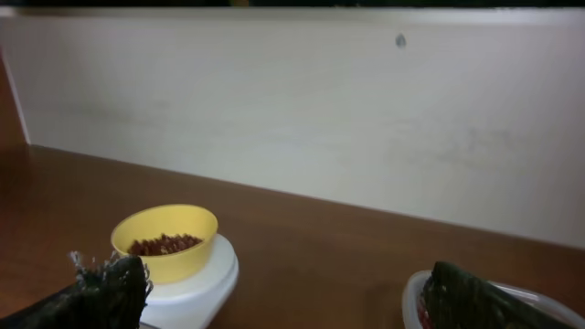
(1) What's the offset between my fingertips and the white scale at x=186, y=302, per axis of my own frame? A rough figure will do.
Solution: left by 0.12m, then down by 0.20m, then forward by 0.16m
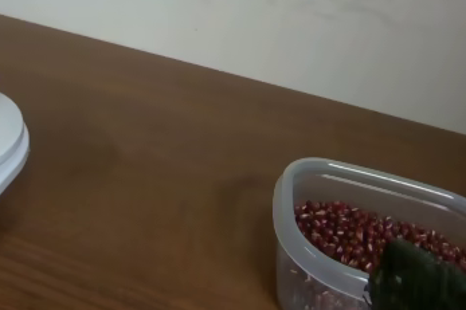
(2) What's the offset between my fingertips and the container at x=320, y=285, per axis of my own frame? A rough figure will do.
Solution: right by 0.08m, then down by 0.13m, then forward by 0.11m
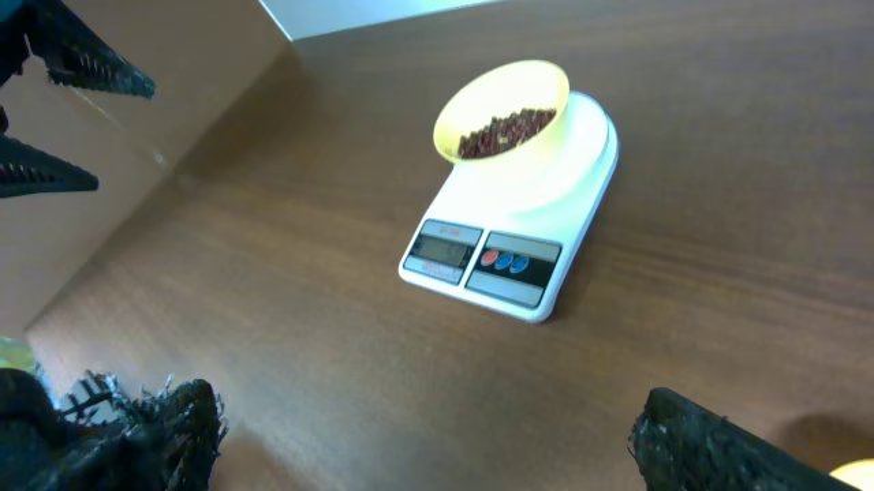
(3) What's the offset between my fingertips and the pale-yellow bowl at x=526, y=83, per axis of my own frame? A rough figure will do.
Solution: right by 0.08m, then up by 0.04m, then forward by 0.35m
